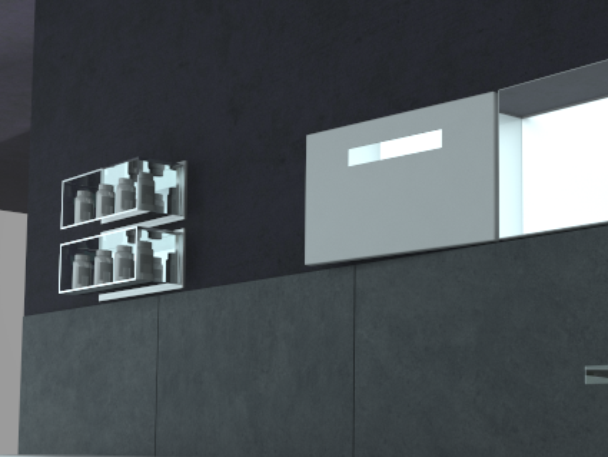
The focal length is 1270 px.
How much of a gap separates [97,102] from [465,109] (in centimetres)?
277

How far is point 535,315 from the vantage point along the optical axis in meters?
4.29

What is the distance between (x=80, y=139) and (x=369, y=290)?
8.42 feet

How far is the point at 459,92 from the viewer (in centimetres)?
472

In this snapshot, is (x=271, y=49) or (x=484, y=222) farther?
(x=271, y=49)

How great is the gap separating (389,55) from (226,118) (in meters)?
1.08

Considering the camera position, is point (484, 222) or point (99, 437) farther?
point (99, 437)

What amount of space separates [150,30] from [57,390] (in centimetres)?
197

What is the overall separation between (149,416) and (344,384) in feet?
4.64

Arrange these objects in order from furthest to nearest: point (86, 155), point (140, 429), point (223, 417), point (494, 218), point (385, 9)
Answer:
point (86, 155), point (140, 429), point (223, 417), point (385, 9), point (494, 218)

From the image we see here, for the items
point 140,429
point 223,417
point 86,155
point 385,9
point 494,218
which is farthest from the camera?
point 86,155

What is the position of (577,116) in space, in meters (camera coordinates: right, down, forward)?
(0.90, -0.36, 4.23)

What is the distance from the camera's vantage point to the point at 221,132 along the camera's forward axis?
589cm

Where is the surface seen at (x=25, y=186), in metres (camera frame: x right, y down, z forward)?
(-2.89, -0.43, 13.12)

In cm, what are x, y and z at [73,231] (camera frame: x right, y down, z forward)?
(-125, 2, 686)

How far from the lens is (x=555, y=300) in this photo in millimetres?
4228

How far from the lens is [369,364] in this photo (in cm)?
489

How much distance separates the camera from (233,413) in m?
5.52

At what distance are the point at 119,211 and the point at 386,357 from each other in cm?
184

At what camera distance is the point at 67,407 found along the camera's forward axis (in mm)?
6661

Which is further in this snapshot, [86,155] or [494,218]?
[86,155]

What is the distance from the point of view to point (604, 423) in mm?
4015

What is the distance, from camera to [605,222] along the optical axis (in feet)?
13.4
